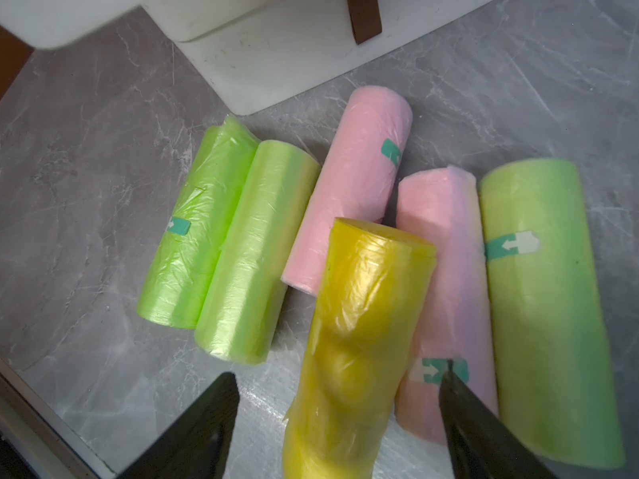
[request] In a depth map where nearer surfaces are rendered brighter, which of the pink roll @ (356,182) or the yellow roll @ (380,266) would appear darker?
[reply] The pink roll
[request] If paint floods the photo upward from the bottom, does the pink roll @ (356,182) stay clear of it longer than the yellow roll @ (380,266)?
[reply] Yes
[request] Imagine walking toward the camera from a point far beyond both objects along its line of sight. Which would you reach second, the pink roll @ (356,182) or the yellow roll @ (380,266)?
[reply] The yellow roll
